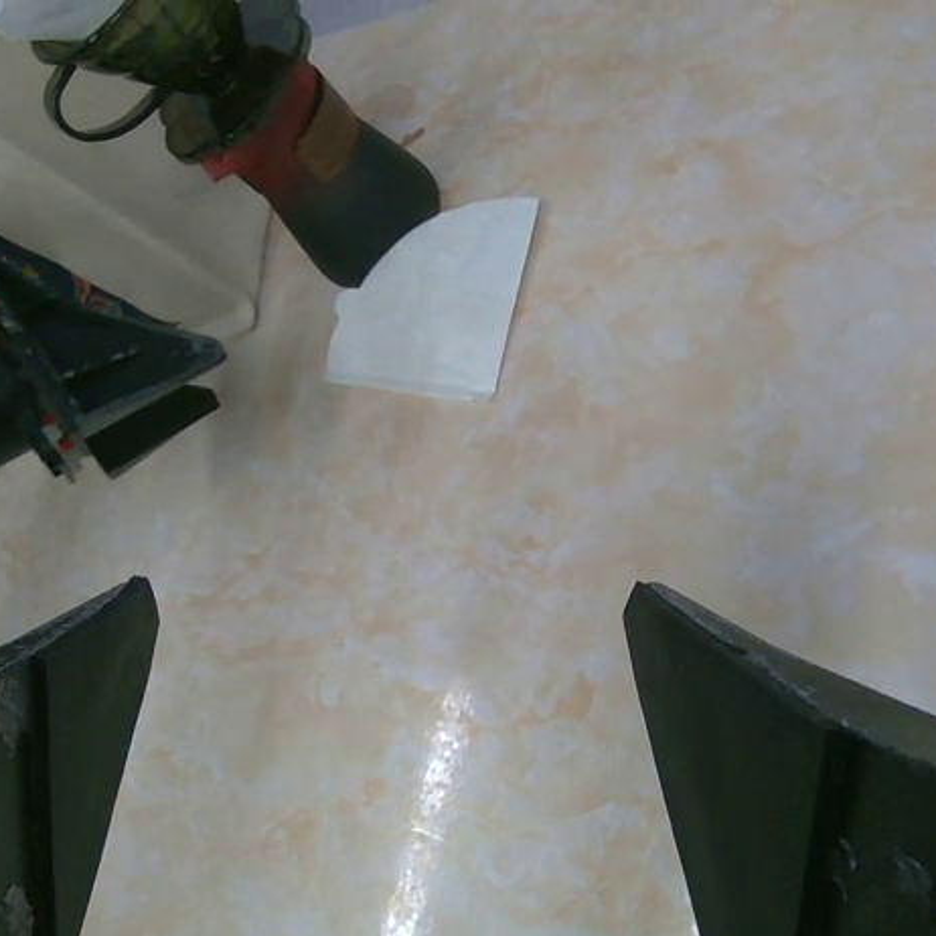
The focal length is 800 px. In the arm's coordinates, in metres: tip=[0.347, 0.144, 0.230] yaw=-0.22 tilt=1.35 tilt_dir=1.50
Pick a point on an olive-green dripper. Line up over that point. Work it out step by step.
Olive-green dripper: pixel (179, 51)
Going straight down, the gripper lands at: (684, 734)
Offset right in the image ≈ -0.131 m
Offset up in the image ≈ 0.278 m
Image right, in the arm's axes = (cos(yaw), sin(yaw)) = (cos(-0.22), sin(-0.22)) = (0.976, -0.218)
Image up, in the arm's axes = (-sin(yaw), cos(yaw)) = (0.218, 0.976)
Move = offset right × image right + offset up × image up = -0.131 × (0.976, -0.218) + 0.278 × (0.218, 0.976) = (-0.067, 0.300) m
Target = tip + move = (0.347, 0.144) + (-0.067, 0.300) = (0.280, 0.444) m
Distance to move = √((-0.067)² + 0.300²) = 0.307 m
Lined up to begin with (within 0.02 m)? 0.307 ≥ 0.02, so no
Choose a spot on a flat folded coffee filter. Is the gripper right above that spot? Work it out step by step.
Flat folded coffee filter: pixel (442, 302)
Going straight down, the gripper lands at: (684, 734)
Offset right in the image ≈ -0.094 m
Offset up in the image ≈ 0.236 m
Image right, in the arm's axes = (cos(yaw), sin(yaw)) = (cos(-0.22), sin(-0.22)) = (0.976, -0.218)
Image up, in the arm's axes = (-sin(yaw), cos(yaw)) = (0.218, 0.976)
Move = offset right × image right + offset up × image up = -0.094 × (0.976, -0.218) + 0.236 × (0.218, 0.976) = (-0.040, 0.251) m
Target = tip + move = (0.347, 0.144) + (-0.040, 0.251) = (0.307, 0.395) m
Distance to move = √((-0.040)² + 0.251²) = 0.254 m
Lined up (within 0.02 m)? 0.254 ≥ 0.02, so no
